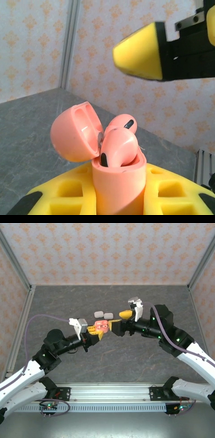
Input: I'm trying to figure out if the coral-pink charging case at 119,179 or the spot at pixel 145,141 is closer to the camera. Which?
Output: the coral-pink charging case at 119,179
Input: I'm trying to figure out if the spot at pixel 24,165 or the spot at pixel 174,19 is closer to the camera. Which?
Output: the spot at pixel 24,165
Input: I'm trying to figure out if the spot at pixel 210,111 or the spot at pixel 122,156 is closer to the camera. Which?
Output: the spot at pixel 122,156
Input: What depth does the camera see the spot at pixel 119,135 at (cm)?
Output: roughly 6.9 cm
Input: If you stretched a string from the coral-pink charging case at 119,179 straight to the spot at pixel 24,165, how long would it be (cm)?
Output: roughly 46.1 cm
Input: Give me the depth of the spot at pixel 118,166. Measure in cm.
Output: roughly 6.5 cm
